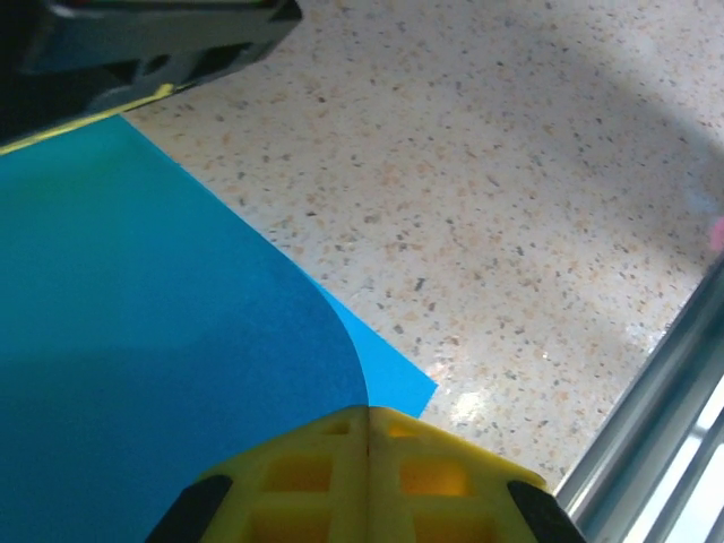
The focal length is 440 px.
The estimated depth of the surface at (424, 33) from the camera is 17.1 cm.
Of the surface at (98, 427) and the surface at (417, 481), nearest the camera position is the surface at (417, 481).
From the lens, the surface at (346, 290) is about 14.6 cm away.
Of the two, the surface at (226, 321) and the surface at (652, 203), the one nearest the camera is the surface at (226, 321).
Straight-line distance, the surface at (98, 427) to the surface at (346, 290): 7.9 cm.
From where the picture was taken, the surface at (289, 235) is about 14.0 cm away.
